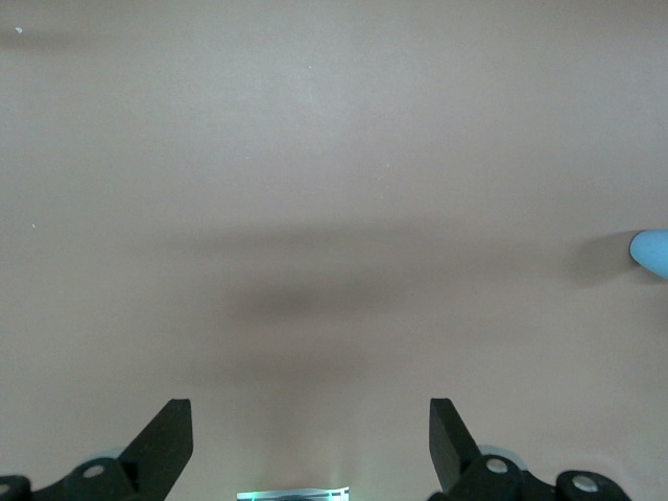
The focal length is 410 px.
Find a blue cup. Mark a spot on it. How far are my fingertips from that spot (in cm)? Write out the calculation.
Where the fingertips would meet: at (311, 407), depth ≈ 16.4 cm
Blue cup: at (652, 252), depth ≈ 59.4 cm
Forward = object depth − fingertip depth = 59.4 − 16.4 = 43.0 cm
Right of the fingertips ≈ 47.8 cm
Down from the fingertips ≈ -6.7 cm
Total distance = √(forward² + right² + down²) = √(43.0² + 47.8² + (-6.7)²) = 64.6 cm
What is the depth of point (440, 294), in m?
0.633
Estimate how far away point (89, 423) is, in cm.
65.6
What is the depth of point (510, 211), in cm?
60.4
